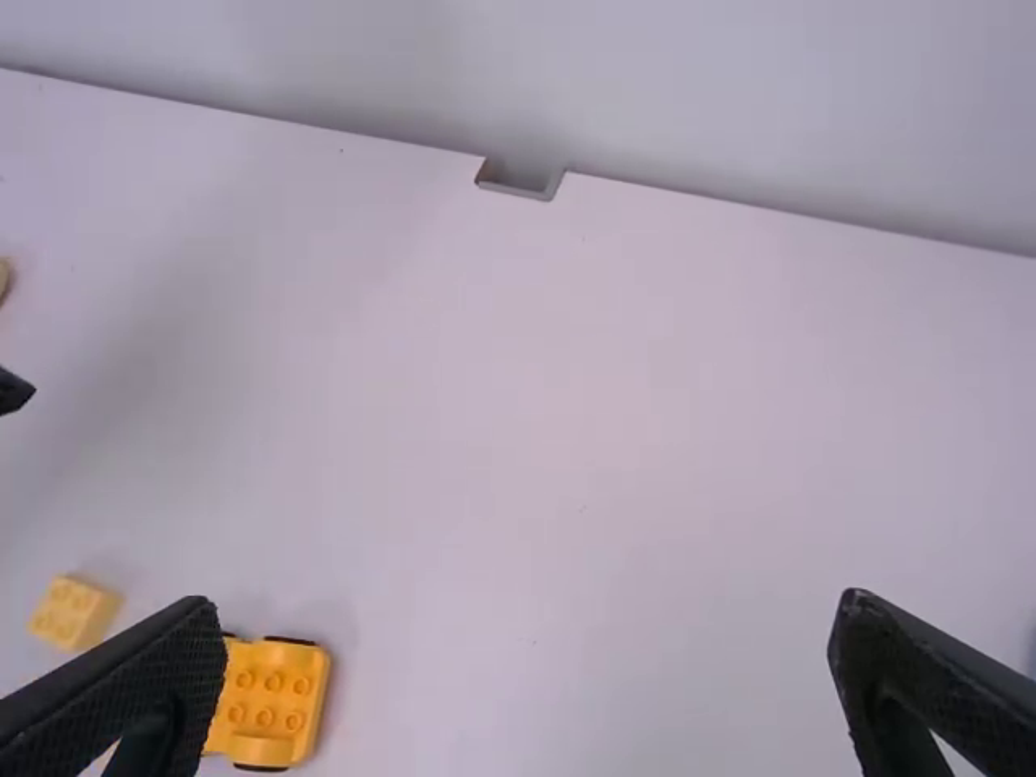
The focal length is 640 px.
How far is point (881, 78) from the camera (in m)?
0.351
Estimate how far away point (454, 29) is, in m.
0.432
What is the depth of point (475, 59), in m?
0.447
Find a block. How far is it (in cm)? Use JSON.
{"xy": [76, 611], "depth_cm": 35.6}
